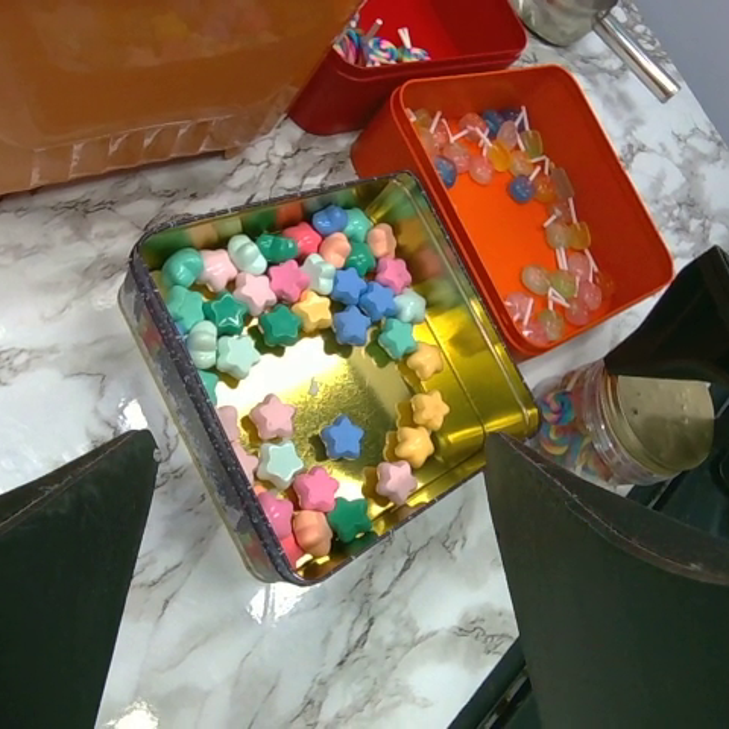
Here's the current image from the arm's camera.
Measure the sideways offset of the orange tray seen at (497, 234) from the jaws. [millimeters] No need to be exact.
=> 121 to the right
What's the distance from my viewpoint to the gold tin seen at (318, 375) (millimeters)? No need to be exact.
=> 330
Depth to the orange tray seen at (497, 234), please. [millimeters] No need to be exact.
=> 437
